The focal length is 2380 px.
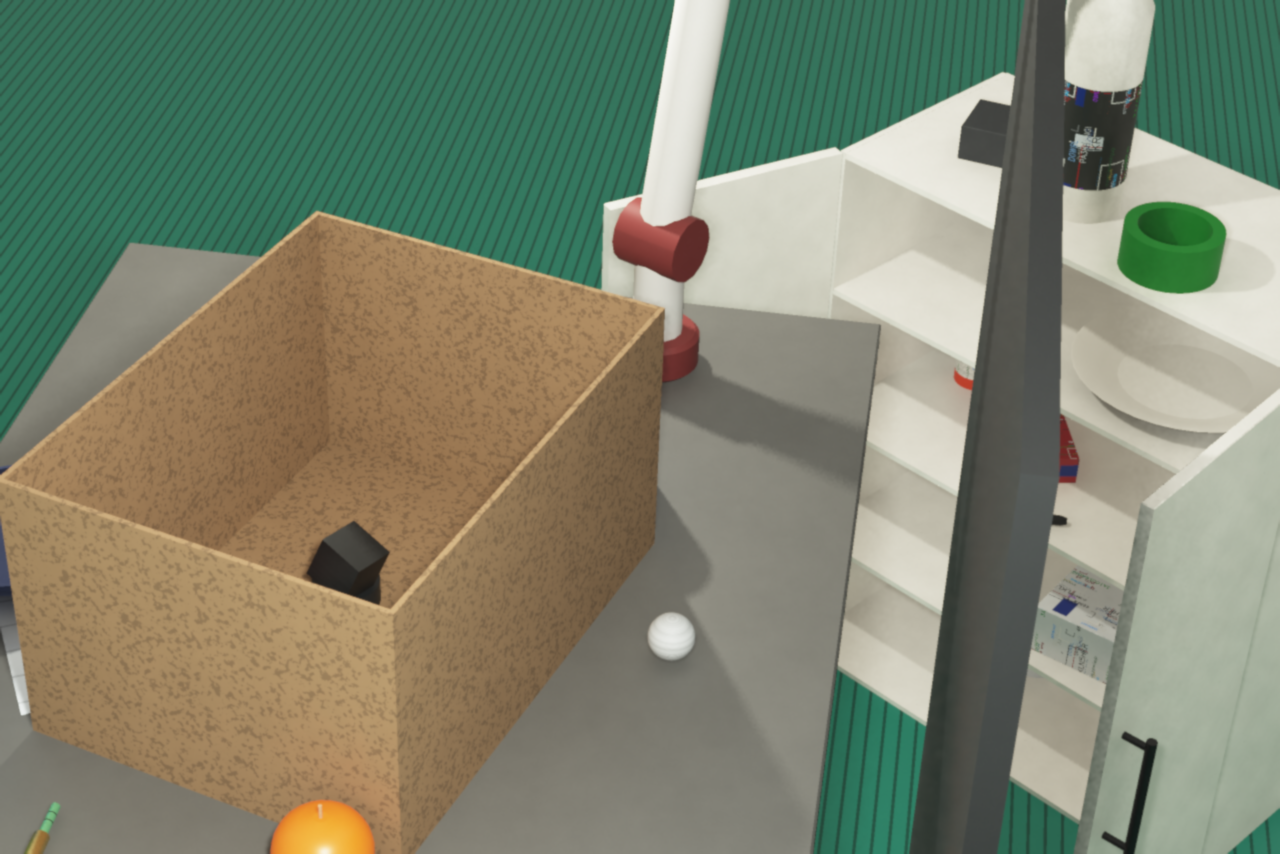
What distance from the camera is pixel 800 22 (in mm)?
4521

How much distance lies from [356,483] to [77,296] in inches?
72.52

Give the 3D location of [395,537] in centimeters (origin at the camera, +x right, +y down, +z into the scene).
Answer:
(-19.3, 8.7, 187.7)

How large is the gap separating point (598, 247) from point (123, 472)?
7.104 ft

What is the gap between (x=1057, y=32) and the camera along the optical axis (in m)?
1.666

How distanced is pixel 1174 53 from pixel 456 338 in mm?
2914

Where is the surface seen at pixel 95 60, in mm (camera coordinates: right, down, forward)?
(-983, -661, 4297)

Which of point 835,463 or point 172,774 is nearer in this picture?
point 172,774

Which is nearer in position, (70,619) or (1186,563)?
(70,619)

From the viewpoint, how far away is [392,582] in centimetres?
183.1

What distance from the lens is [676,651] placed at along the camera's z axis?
5.746 feet

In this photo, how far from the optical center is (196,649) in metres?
1.561

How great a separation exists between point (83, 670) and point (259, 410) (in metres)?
0.303

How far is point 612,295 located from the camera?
5.814ft

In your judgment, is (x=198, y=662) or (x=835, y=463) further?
(x=835, y=463)

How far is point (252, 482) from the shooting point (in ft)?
6.154

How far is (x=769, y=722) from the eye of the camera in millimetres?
1718
